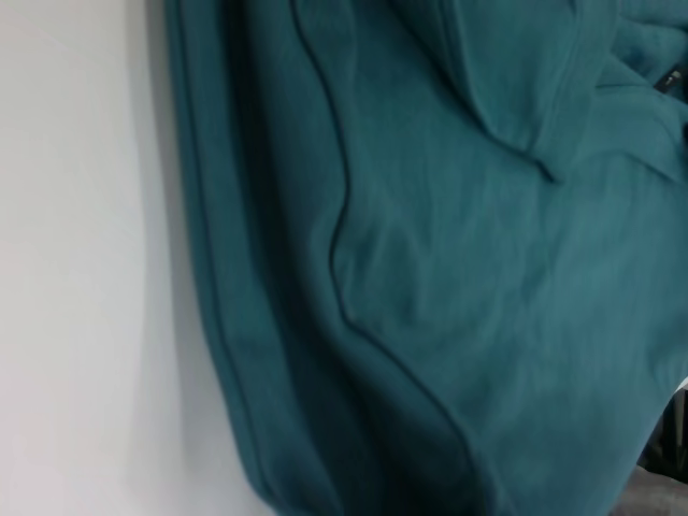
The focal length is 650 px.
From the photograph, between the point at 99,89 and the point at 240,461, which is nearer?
the point at 99,89

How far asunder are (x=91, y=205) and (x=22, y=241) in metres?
0.015

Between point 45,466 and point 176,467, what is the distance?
3.1 centimetres

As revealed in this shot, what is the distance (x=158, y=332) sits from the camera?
0.148 metres

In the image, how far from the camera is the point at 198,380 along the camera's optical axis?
157mm

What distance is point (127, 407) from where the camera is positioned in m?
0.144

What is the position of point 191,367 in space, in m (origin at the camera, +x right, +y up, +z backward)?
(-0.034, -0.025, -0.156)

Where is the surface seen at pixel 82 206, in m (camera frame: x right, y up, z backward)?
(-0.052, 0.011, -0.134)

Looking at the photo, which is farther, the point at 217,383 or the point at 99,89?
the point at 217,383

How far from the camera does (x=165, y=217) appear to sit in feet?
0.483

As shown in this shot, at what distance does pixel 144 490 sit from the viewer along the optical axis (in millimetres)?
149

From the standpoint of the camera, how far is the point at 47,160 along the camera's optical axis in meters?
0.128

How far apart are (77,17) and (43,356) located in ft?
0.220

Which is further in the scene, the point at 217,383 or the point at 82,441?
the point at 217,383

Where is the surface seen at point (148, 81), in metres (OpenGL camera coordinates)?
(-0.041, 0.039, -0.142)

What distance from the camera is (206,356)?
159 mm

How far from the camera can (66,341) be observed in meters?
0.133

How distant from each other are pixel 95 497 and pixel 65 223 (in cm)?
5.9

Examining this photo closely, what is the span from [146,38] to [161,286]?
0.054m

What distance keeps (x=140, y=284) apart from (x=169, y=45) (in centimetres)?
5.3

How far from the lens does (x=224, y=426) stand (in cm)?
16.5
